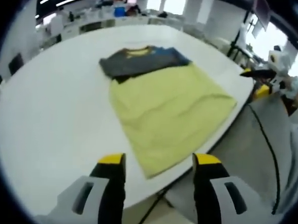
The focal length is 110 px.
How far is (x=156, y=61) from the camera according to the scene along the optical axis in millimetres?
363

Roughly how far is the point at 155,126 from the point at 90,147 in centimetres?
13.5

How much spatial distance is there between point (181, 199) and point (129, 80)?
0.31 m

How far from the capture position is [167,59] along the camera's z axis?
1.237 ft

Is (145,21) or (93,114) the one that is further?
(145,21)

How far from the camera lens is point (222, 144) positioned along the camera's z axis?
0.23m

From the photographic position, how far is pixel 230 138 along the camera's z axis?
0.24m

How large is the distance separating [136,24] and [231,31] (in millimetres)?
3838

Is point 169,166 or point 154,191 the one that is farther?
point 169,166

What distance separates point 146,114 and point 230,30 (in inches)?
200.88

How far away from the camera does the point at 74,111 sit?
0.707 feet

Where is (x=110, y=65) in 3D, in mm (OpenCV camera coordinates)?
(-130, -151, 322)

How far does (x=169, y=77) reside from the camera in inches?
12.51

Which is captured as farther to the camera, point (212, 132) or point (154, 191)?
point (212, 132)

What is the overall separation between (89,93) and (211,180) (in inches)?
11.72

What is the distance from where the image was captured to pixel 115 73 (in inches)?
11.09

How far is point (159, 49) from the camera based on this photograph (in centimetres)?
42.8

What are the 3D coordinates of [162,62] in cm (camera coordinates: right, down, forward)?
(4.5, -17.7, 36.0)

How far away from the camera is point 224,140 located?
0.789ft

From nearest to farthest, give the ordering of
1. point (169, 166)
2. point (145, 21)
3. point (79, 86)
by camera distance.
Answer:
point (169, 166), point (79, 86), point (145, 21)

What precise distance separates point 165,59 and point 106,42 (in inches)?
14.81

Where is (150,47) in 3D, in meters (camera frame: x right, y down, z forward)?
(0.000, -0.288, 0.429)

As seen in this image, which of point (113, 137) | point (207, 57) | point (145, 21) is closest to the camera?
point (113, 137)
